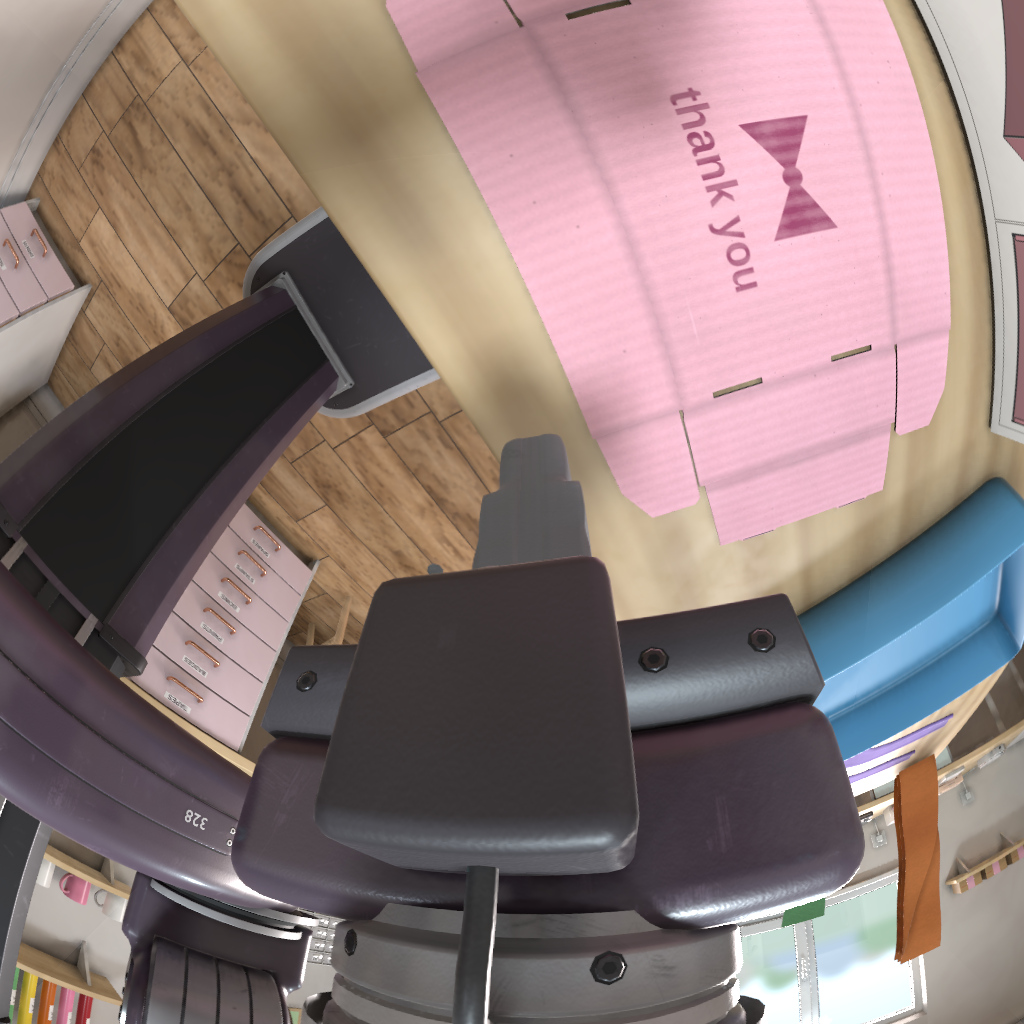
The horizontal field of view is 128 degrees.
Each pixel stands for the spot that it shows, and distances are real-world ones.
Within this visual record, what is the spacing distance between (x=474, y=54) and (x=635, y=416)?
198 mm

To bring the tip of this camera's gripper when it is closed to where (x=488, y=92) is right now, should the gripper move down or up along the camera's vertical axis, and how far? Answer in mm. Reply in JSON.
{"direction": "up", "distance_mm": 164}

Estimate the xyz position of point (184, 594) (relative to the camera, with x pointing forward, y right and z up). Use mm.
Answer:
(975, -856, -216)

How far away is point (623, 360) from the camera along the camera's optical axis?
8.48 inches

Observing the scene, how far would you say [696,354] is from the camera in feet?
0.687

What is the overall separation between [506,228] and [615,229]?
0.160ft

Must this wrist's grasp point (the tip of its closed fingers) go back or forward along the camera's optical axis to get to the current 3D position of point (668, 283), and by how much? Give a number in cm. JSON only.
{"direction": "forward", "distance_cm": 3.1}

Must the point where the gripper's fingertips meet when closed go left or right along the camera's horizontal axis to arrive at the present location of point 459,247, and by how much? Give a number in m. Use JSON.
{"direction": "left", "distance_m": 0.033}

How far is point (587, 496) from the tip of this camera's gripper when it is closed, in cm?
12.0

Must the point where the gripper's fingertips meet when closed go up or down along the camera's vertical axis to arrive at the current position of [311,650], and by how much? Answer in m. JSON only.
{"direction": "down", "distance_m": 0.041}

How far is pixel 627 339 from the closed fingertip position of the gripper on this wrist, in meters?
0.098

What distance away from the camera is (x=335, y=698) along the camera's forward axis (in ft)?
0.233

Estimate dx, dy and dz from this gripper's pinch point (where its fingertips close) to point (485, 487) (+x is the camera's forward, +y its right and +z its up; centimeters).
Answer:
(112.7, -8.4, 5.4)

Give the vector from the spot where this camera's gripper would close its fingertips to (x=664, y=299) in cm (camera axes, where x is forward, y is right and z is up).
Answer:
(3.6, 6.3, 8.7)

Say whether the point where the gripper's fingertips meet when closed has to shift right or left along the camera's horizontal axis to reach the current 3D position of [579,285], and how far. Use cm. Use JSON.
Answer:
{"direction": "right", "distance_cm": 2.2}

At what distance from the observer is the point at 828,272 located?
17.1cm

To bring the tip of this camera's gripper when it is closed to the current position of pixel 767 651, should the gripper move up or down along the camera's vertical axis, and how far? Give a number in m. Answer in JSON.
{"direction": "down", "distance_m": 0.036}

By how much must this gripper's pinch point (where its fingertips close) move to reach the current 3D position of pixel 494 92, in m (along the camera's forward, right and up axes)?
(-0.020, -0.017, 0.164)

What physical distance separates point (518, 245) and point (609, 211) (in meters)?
0.044

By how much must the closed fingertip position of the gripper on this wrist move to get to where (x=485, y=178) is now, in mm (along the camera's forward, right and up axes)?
(6, -21, 131)
